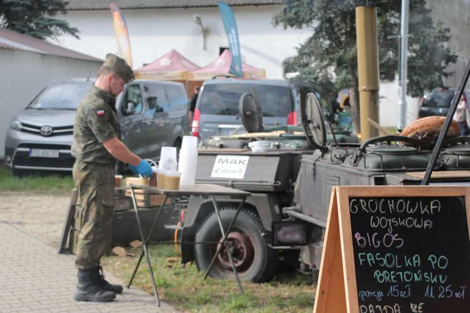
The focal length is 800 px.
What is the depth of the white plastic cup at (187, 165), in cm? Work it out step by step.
Edges: (188, 152), (185, 186)
Real span ≈ 27.6 cm
Span in the image = √((188 − 185)² + (186 − 152)²) = 34 px
Distance = focal length × real span / span in the image = 800 × 27.6 / 34 = 649.4 cm
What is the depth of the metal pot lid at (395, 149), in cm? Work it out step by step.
Edges: (365, 148), (418, 150)
Real span ≈ 36.8 cm
Span in the image = √((418 − 365)² + (150 − 148)²) = 53 px
Distance = focal length × real span / span in the image = 800 × 36.8 / 53 = 555.5 cm
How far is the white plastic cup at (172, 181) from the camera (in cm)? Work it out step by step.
Edges: (172, 171), (172, 190)
Real span ≈ 14.3 cm
Span in the image = 190 − 171 = 19 px
Distance = focal length × real span / span in the image = 800 × 14.3 / 19 = 602.1 cm
